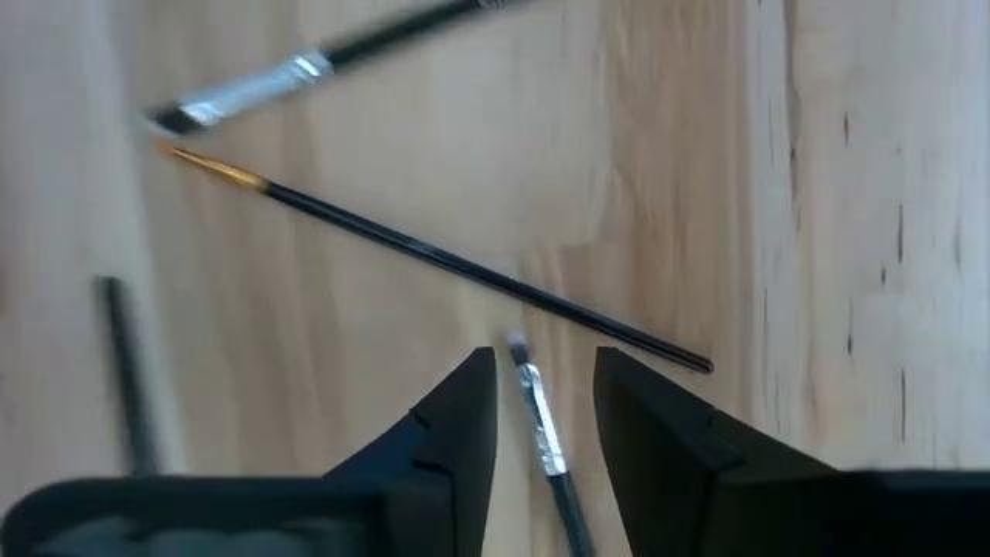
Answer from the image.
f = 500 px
is the thin paintbrush at (362, 226) left of the jaws
True or false? Answer: True.
If we only count the gripper's forward direction, how far is the thin paintbrush at (362, 226) from the fingertips? Answer: 3.4 cm.
Estimate the vertical offset, in the gripper frame, from the end-effector axis to the thin paintbrush at (362, 226). Answer: Up 2.2 cm.
